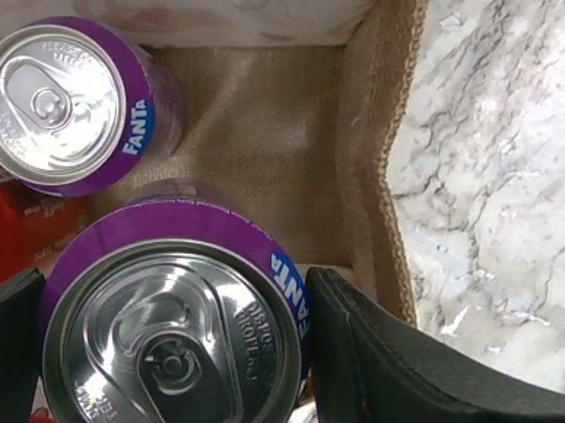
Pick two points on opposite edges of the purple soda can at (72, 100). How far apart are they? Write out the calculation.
Real span ≈ 6.0 cm
Opposite edges: (32, 25), (116, 181)
Span in the image = √((116 − 32)² + (181 − 25)²) = 177 px
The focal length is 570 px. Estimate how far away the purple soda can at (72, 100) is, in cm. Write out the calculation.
Distance = focal length × real span / span in the image = 570 × 6.0 / 177 = 19.3 cm
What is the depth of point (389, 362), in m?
0.084
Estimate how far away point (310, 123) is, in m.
0.297
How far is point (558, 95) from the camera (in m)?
0.284
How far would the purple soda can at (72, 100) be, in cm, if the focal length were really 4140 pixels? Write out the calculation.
Distance = focal length × real span / span in the image = 4140 × 6.0 / 177 = 140.3 cm
